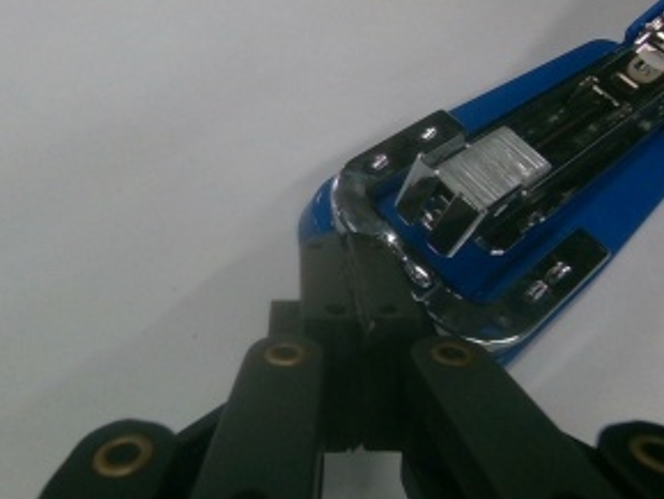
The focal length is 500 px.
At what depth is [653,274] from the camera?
13.7cm

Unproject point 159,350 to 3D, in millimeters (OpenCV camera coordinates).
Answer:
(-36, 21, 100)

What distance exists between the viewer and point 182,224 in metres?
0.116

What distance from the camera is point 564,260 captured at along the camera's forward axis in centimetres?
11.2

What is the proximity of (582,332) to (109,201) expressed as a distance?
0.384 ft

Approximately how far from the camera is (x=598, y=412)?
0.373ft

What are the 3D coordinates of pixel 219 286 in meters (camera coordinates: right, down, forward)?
(-0.025, 0.008, 0.110)

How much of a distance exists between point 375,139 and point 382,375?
3.31 inches

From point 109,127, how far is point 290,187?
0.165 ft

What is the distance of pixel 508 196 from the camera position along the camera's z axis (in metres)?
0.093

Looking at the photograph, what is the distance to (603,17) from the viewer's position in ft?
0.652

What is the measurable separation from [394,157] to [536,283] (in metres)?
0.041

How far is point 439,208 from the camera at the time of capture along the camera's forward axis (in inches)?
3.57

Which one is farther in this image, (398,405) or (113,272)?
(113,272)

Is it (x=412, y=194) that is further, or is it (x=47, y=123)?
(x=47, y=123)

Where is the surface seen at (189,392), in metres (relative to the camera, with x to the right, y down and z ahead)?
(-0.028, 0.028, 0.098)

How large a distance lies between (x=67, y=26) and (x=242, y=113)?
61mm

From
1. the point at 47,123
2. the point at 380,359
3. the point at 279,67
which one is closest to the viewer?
the point at 380,359

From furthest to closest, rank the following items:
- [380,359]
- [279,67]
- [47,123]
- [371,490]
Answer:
[279,67], [47,123], [371,490], [380,359]

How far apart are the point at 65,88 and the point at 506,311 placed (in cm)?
12.4

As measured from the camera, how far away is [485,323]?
101 millimetres

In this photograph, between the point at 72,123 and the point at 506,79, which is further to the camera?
the point at 506,79

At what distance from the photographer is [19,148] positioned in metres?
0.118
